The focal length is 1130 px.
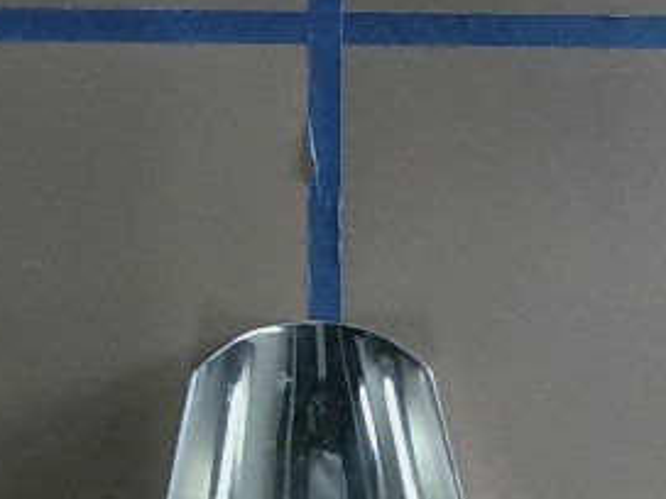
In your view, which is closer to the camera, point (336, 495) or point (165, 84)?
point (336, 495)

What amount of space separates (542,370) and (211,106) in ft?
0.419

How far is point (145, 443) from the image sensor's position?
0.345 meters

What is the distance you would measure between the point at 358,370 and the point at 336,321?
0.019 m

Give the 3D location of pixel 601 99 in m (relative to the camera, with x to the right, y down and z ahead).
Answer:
(0.082, -0.046, 0.341)

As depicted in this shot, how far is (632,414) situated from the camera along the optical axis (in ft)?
1.117

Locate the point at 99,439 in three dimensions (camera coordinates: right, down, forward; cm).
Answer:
(-7.0, 5.7, 34.6)

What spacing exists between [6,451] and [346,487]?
0.104 meters

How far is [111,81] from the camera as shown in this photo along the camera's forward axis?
346mm

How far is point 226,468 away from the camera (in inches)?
12.82

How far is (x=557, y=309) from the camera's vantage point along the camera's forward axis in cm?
34.1

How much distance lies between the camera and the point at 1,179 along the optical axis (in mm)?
347

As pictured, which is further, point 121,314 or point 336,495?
point 121,314

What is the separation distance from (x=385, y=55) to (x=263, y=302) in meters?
0.083

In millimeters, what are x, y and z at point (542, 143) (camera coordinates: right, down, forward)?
(64, -32, 342)

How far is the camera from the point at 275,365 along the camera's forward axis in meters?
0.333

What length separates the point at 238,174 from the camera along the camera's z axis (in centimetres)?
34.5

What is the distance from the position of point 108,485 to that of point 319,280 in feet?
0.291

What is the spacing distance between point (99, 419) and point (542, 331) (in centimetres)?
13.6

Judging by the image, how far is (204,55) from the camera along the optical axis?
345 mm
